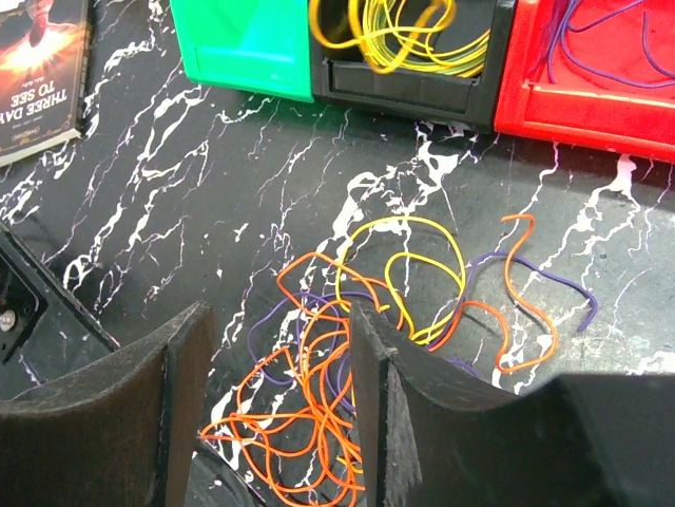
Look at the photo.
Between the spot at pixel [402, 339] and the spot at pixel [343, 64], the object deeper in the scene is the spot at pixel [343, 64].
Between the spot at pixel [507, 340] and the spot at pixel [409, 174], the object deeper in the scene is the spot at pixel [409, 174].
Between the spot at pixel [259, 356] and the spot at pixel [134, 446], the object deeper in the scene is the spot at pixel [259, 356].
From the lens, the spot at pixel [411, 62] is about 0.313m away.
The distance separating the spot at pixel [507, 340] and the spot at pixel [411, 62] is roughly 0.189m.
